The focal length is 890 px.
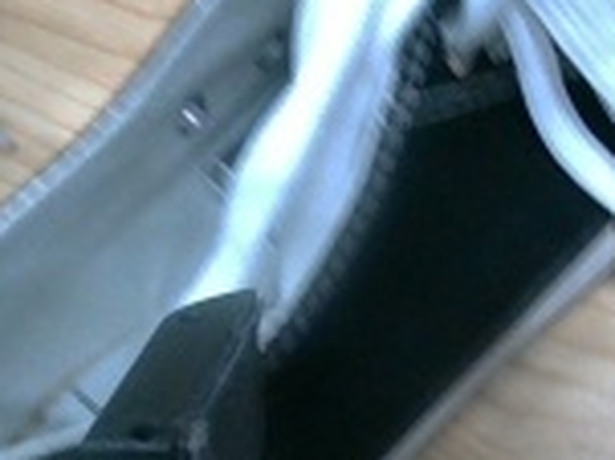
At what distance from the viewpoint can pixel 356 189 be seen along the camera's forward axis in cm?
13.0

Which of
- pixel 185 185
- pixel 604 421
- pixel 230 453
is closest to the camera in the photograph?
pixel 230 453

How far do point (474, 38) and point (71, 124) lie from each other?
0.419ft

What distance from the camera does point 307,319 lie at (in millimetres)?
128

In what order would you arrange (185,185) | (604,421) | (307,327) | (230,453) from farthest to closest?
(604,421) → (185,185) → (307,327) → (230,453)

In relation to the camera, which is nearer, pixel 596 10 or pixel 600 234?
pixel 596 10

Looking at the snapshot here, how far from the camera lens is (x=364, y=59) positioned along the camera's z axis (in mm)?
125

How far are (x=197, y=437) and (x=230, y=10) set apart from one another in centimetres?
7.8

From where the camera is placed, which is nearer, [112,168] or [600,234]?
[112,168]

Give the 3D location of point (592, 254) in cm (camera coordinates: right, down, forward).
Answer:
(5.6, 0.5, 16.9)

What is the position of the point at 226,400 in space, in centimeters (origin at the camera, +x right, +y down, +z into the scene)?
(-0.8, 1.6, 8.4)

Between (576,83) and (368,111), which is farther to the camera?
(576,83)

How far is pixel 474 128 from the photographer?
0.14 metres

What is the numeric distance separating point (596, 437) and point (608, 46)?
80 millimetres

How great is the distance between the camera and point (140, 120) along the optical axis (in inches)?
5.45

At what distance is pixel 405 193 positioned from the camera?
134 mm

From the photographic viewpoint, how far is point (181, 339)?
0.298 feet

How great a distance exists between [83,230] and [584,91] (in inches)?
3.42

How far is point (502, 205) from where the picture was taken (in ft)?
0.49

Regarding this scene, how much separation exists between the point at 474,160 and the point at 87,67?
13.3 centimetres

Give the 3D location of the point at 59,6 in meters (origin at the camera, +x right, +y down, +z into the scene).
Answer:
(-0.067, -0.060, 0.254)

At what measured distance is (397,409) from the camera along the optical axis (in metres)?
0.15

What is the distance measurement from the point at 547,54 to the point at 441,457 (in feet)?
0.27
